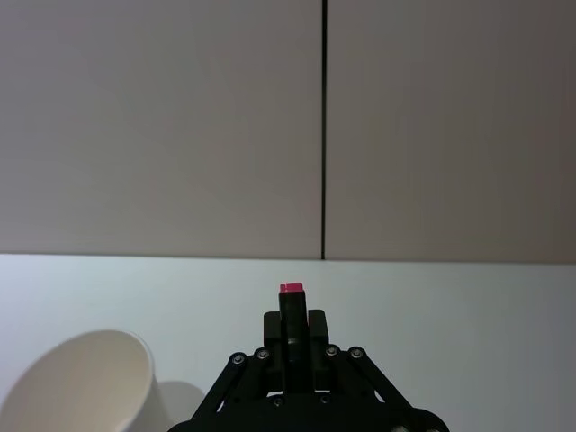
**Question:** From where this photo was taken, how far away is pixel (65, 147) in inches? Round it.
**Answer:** 14 inches

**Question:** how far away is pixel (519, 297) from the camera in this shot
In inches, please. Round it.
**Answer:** 14 inches

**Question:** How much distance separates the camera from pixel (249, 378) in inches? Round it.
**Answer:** 5 inches

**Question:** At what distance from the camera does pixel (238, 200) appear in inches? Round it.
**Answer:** 15 inches

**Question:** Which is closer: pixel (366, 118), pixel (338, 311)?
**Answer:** pixel (366, 118)

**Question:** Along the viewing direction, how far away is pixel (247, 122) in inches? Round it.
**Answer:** 13 inches

